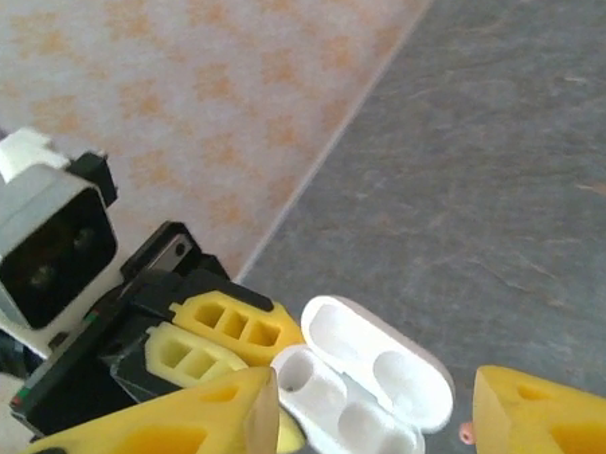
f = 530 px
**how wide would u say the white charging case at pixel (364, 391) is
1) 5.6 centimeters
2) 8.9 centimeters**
1

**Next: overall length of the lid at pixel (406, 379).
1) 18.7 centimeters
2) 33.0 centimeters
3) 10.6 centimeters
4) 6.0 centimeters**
4

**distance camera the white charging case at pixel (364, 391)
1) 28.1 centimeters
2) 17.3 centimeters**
2

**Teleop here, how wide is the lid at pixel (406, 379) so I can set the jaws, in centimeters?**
2.1 centimeters.

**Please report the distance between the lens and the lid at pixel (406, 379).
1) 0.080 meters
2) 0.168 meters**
2

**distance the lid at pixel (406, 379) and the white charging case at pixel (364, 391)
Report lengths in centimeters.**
1.5 centimeters.

